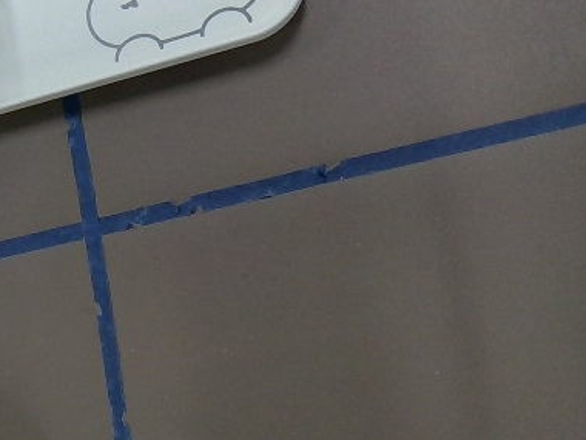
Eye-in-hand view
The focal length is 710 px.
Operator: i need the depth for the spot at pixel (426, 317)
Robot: 350 millimeters from the camera.
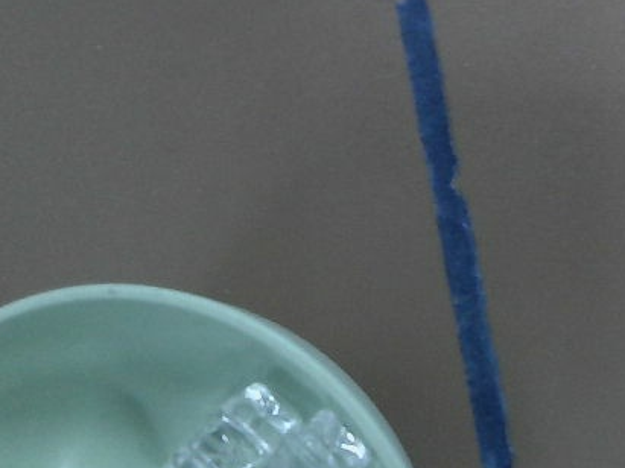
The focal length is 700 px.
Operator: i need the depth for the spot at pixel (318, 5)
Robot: 211 millimeters from the camera.
